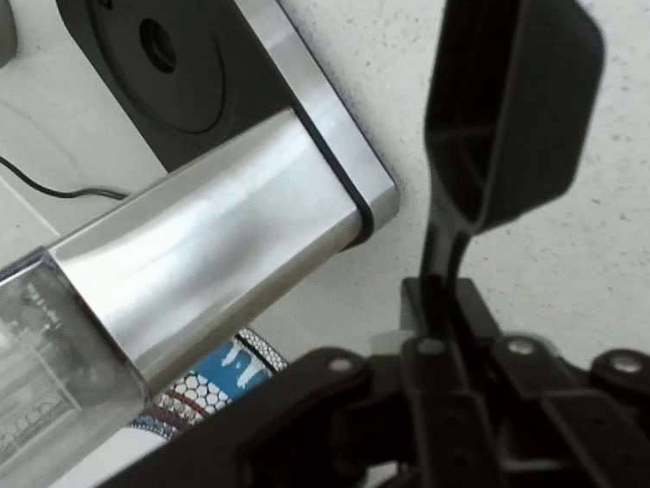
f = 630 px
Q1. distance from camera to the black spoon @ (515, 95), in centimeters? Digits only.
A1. 12.6

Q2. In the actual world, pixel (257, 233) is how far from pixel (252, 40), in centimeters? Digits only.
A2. 10.8

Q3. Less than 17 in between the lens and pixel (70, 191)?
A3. no

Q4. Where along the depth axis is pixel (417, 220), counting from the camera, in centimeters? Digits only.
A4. 39.0

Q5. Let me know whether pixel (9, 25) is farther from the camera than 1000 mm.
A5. no

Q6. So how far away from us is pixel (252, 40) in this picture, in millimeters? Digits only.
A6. 344

